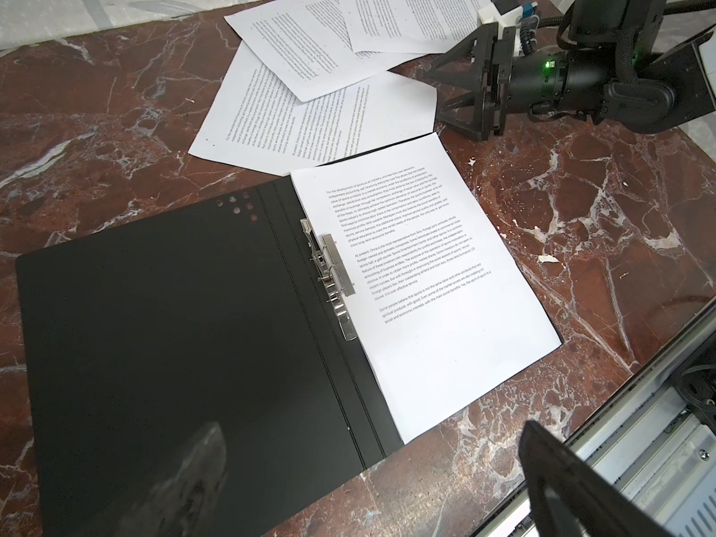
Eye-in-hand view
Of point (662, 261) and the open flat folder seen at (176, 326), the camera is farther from point (662, 261).
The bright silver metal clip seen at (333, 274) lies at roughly 33.1cm from the camera.
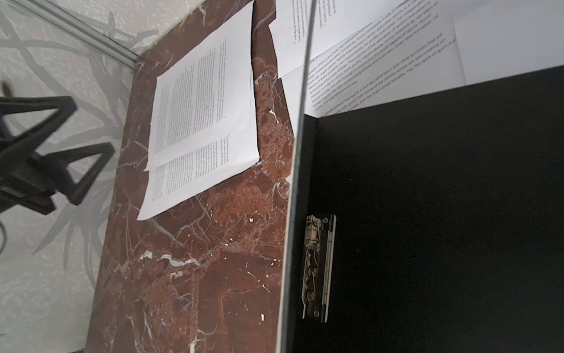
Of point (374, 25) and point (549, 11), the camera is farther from point (374, 25).
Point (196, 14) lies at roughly 62.1cm from the camera.
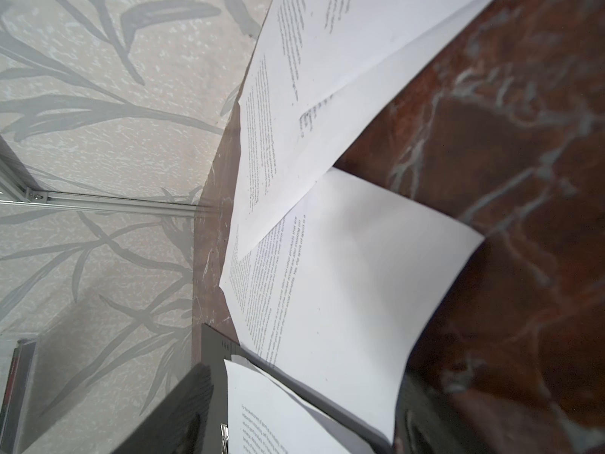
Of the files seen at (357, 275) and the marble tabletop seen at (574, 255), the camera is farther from the files.
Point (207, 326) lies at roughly 45.4cm from the camera.
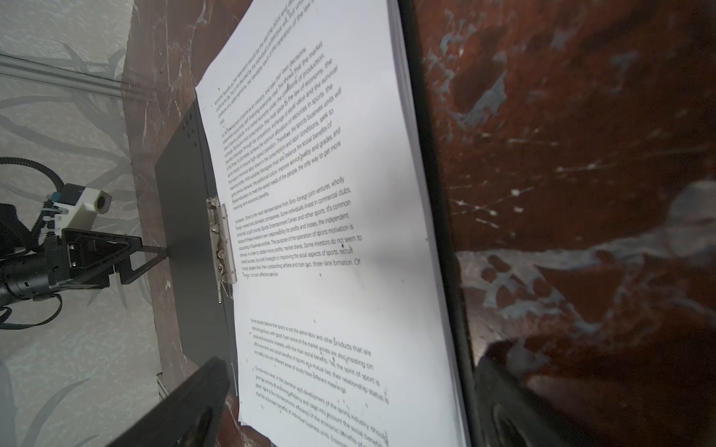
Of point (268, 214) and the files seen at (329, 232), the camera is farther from point (268, 214).
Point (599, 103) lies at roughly 6.8cm from the camera.
